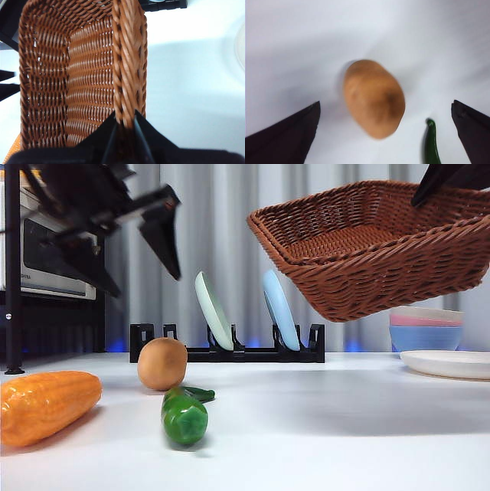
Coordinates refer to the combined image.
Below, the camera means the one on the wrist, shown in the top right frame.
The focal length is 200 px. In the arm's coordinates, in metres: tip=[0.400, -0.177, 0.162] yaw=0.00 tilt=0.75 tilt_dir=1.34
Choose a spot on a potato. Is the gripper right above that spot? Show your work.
Potato: at (374, 98)
Where the gripper would land: (372, 120)
Error right in the image ≈ 0.001 m
Error up in the image ≈ 0.021 m
Image right, in the arm's axes = (cos(yaw), sin(yaw)) = (cos(0.00), sin(0.00)) = (1.000, 0.000)
Image up, in the arm's axes = (-sin(yaw), cos(yaw)) = (0.000, 1.000)
Move = error right * image right + error up * image up = 0.001 * (1.000, 0.000) + 0.021 * (0.000, 1.000) = (0.001, 0.021) m
New position = tip + move = (0.400, -0.177) + (0.001, 0.021) = (0.401, -0.156) m
Length of the move = sqrt(0.001^2 + 0.021^2) = 0.021 m
Lined up (within 0.02 m)? 0.021 >= 0.02, so no
